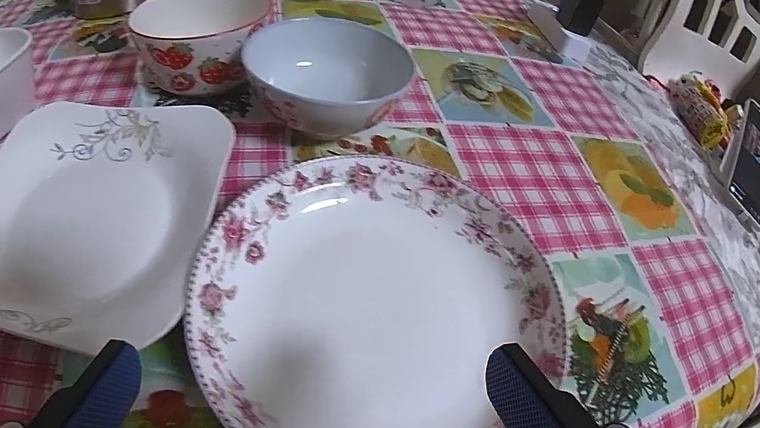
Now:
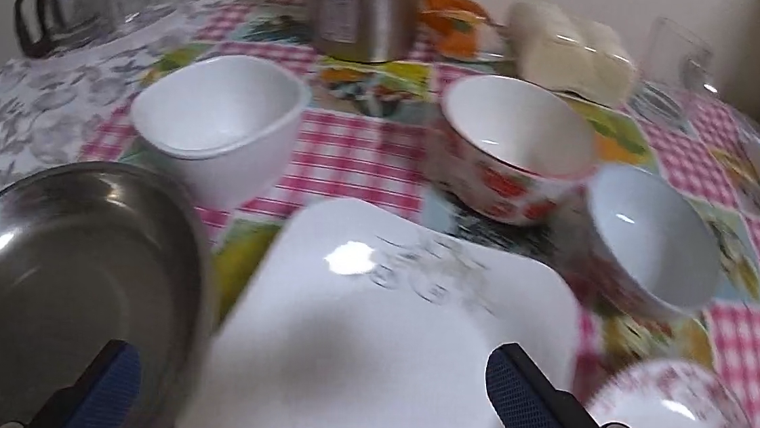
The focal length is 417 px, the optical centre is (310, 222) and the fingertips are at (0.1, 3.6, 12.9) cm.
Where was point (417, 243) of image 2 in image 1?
[105, 120]
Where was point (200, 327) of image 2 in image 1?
out of view
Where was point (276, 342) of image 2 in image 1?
out of view
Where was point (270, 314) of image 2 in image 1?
out of view
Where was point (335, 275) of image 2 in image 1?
[47, 159]
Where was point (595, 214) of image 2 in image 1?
[246, 56]
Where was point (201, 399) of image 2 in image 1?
out of view
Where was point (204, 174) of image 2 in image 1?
out of view
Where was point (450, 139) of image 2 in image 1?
[131, 39]
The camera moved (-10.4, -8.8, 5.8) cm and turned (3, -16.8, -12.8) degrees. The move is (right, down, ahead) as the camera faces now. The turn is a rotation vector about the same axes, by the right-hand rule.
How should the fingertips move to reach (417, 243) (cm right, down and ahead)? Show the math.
Same point in image 1: (105, 120)
Lens distortion: too large to triangulate
Depth by eye ≈ 22.8 cm
Right of the camera ≈ 6.0 cm
Down from the camera ≈ 1.2 cm
From the fingertips = (right, down, depth) − fingertips = (6.0, 1.2, 22.8) − (0.1, 3.6, 12.9) = (5.9, -2.4, 9.9) cm
If I closed now, would that point be between the fingertips? no
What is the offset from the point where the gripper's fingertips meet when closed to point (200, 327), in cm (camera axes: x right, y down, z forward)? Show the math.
Same point in image 1: out of view, so can't triangulate
Depth by eye ≈ 18.1 cm
Right of the camera ≈ -5.0 cm
Down from the camera ≈ 4.8 cm
From the fingertips = (right, down, depth) − fingertips = (-5.0, 4.8, 18.1) − (0.1, 3.6, 12.9) = (-5.1, 1.2, 5.2) cm
If I closed now, would that point be between the fingertips? no
